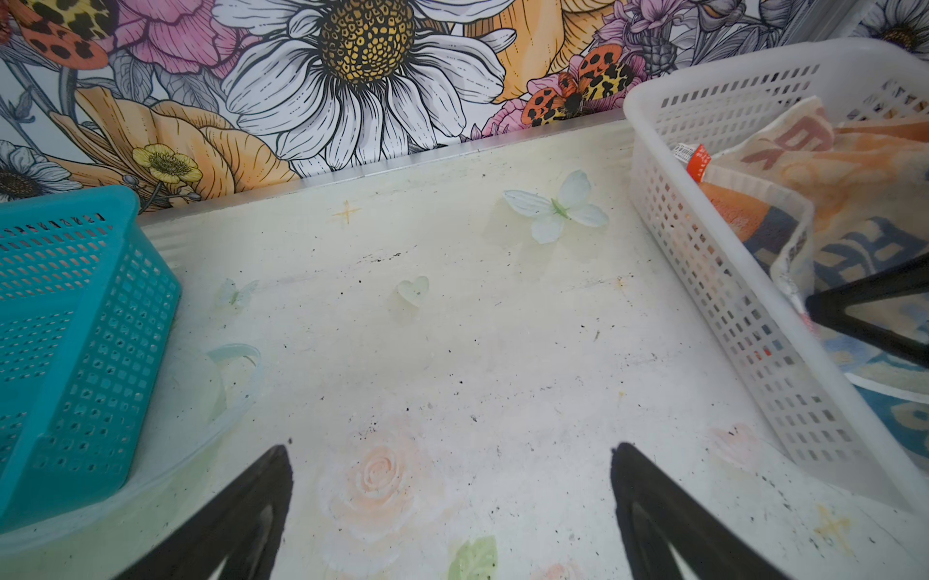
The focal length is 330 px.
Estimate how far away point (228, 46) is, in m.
0.320
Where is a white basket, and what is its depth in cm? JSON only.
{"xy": [708, 105], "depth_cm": 32.4}
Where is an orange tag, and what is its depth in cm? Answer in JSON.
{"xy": [698, 162], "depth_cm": 30.3}
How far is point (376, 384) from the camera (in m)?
0.298
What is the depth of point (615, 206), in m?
0.371
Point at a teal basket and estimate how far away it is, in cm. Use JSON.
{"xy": [88, 393], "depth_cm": 23.8}
